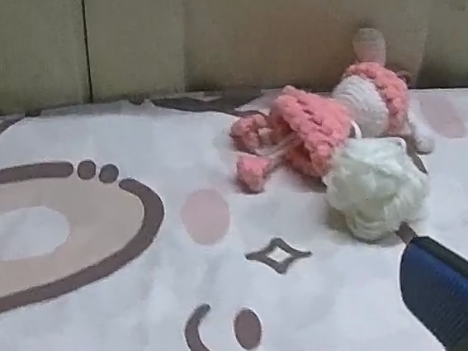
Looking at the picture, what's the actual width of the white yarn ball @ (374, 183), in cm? Edge to edge, the white yarn ball @ (374, 183) spans 5.5 cm.
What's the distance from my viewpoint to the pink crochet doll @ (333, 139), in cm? The distance between the lens and the pink crochet doll @ (333, 139) is 36.9 cm.
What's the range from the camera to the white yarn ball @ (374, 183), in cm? The white yarn ball @ (374, 183) appears at a camera distance of 32.6 cm.
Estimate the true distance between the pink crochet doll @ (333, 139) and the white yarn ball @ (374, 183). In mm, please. Between the pink crochet doll @ (333, 139) and the white yarn ball @ (374, 183), the distance is 50 mm.
